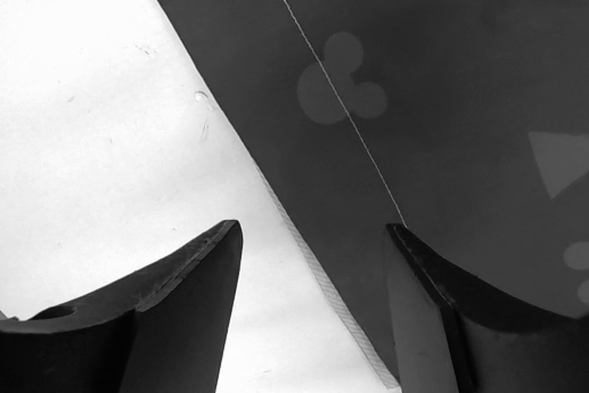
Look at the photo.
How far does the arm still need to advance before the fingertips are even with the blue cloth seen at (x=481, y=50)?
5.5 cm
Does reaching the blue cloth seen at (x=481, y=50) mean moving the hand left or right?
right
